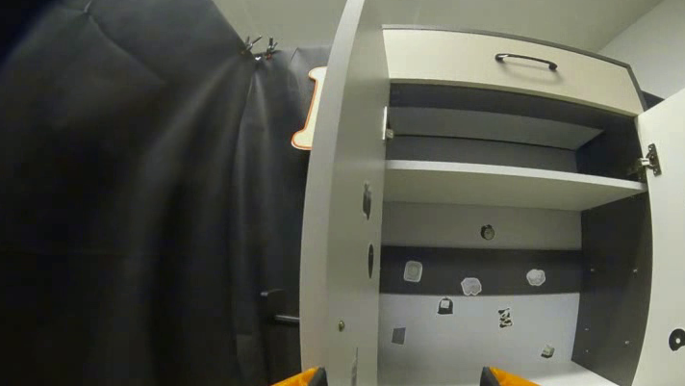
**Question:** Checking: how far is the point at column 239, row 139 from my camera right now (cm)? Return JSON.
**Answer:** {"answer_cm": 85.9}

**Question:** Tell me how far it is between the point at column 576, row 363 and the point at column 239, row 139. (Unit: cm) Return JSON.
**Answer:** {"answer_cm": 111.6}

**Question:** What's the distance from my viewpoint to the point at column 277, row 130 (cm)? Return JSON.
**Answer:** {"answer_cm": 87.3}

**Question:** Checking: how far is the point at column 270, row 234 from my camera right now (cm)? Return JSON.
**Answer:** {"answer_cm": 79.5}

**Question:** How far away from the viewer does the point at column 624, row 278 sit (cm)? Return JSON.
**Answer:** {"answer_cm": 36.4}

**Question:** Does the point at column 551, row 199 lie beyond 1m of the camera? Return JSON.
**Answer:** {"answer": false}

